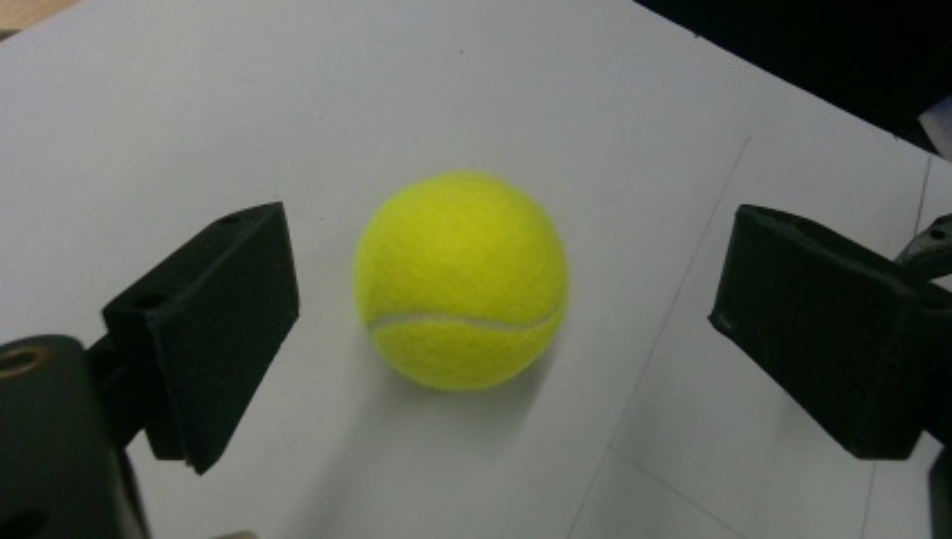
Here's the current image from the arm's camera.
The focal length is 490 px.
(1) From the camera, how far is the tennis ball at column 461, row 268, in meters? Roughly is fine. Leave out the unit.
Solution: 0.12
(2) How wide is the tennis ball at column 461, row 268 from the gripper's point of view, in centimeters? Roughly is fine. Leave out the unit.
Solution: 6
